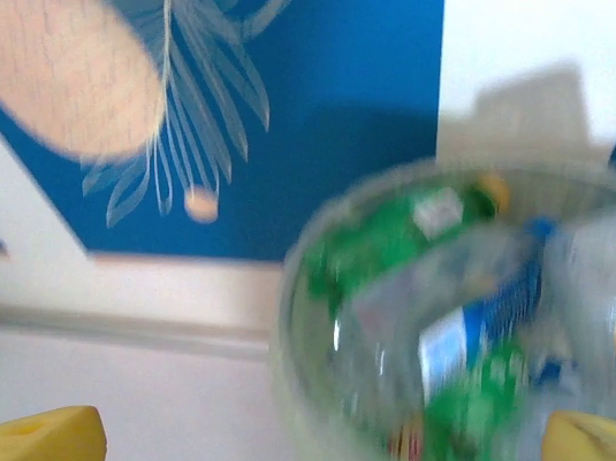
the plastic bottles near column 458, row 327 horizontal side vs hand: Right.
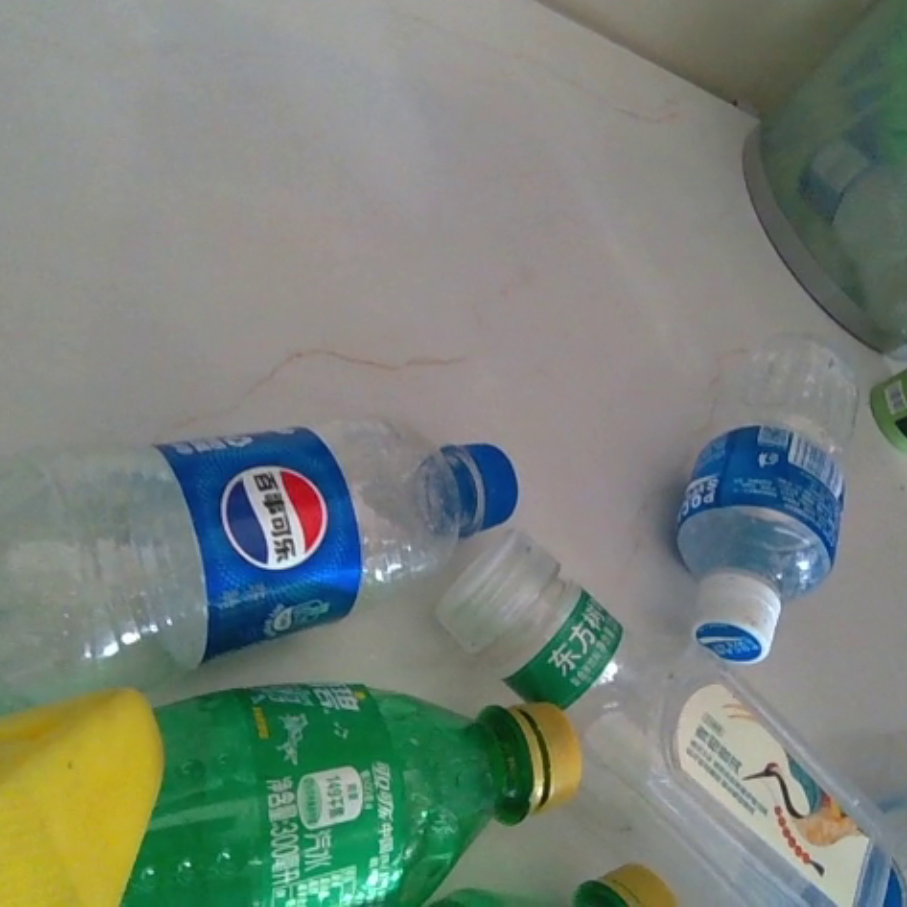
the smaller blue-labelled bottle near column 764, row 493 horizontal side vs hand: Right.
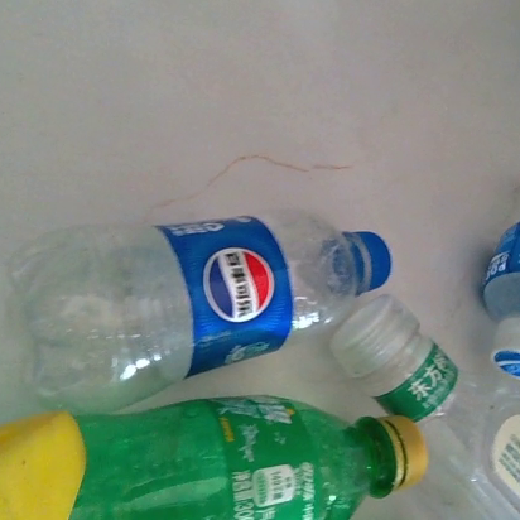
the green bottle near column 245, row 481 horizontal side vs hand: Left.
